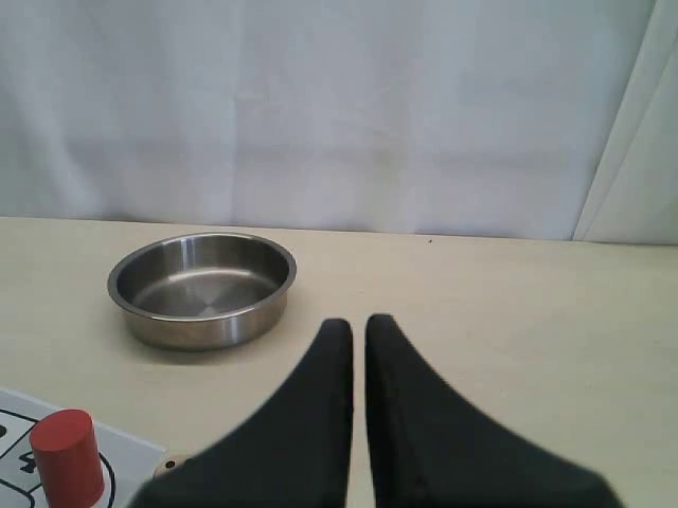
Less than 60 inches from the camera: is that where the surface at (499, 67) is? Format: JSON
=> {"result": true}
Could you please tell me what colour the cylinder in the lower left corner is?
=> The cylinder is red.
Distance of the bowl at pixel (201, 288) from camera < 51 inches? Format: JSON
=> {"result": true}
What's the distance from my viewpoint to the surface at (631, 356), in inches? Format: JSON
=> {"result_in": 19.4}
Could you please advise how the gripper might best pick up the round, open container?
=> Grip it gently by the rim
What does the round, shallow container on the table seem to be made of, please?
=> Shiny metal, perhaps stainless steel
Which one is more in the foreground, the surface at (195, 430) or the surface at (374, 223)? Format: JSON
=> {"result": "surface at (195, 430)"}
